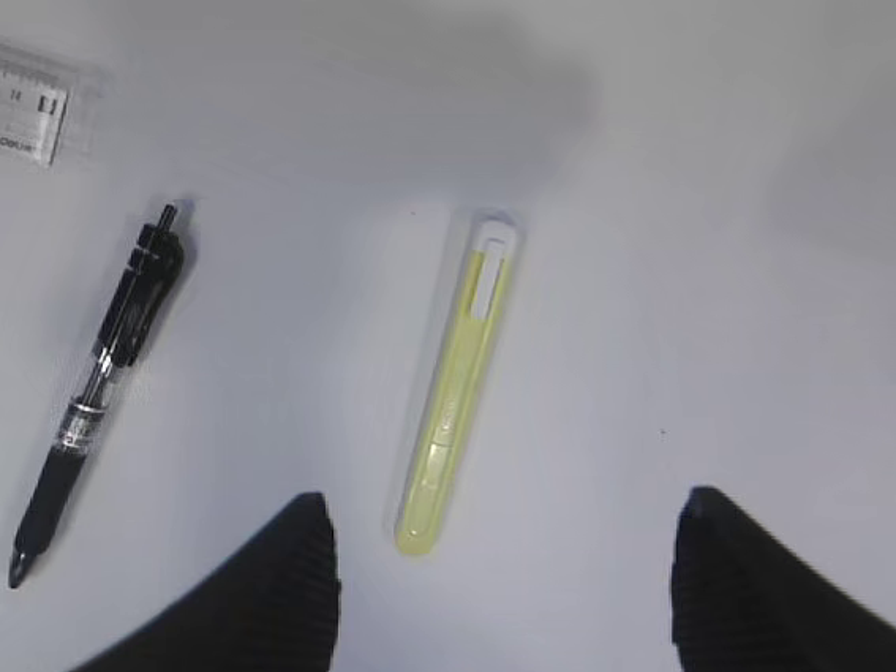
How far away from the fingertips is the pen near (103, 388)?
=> That's about 20.3 centimetres.
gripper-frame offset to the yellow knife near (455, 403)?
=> It's 1.4 centimetres to the left, 6.2 centimetres down and 15.0 centimetres forward.
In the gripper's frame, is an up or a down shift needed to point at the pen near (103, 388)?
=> In the gripper's frame, pointing straight at the pen near (103, 388) requires the gripper to move down.
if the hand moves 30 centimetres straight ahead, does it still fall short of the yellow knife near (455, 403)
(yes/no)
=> No.
